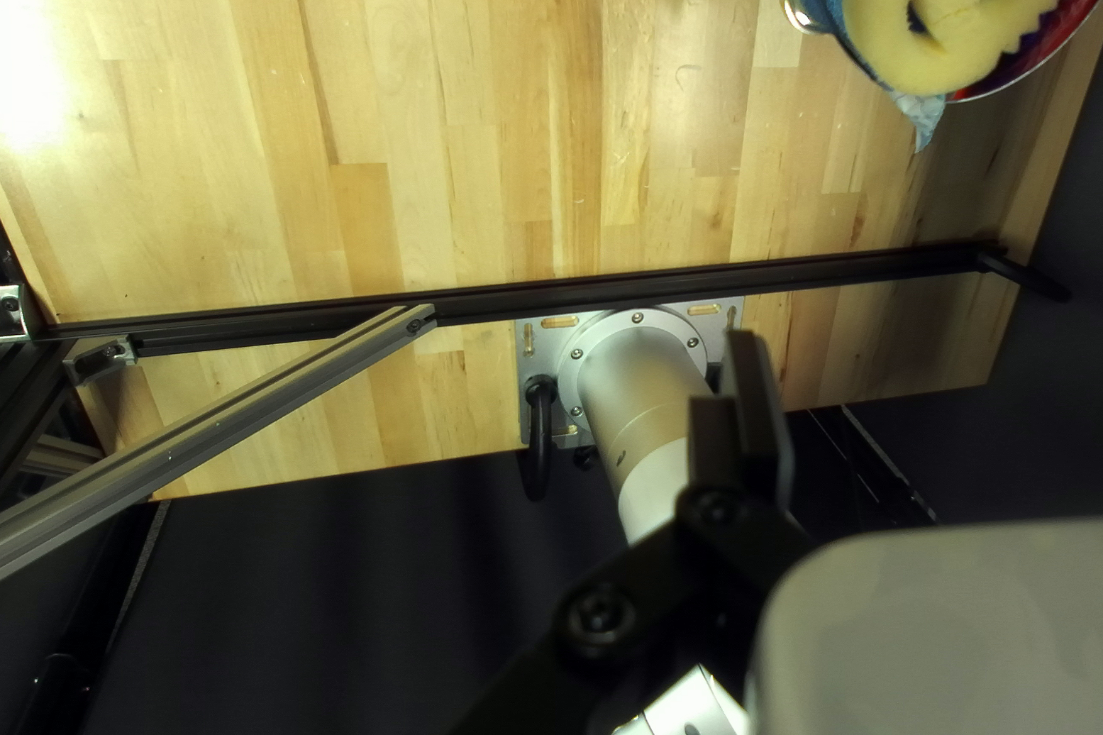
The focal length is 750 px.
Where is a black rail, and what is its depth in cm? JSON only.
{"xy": [577, 292], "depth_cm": 57.2}
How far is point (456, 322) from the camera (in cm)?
54.2
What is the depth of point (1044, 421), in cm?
70.2
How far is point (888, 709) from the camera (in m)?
0.06
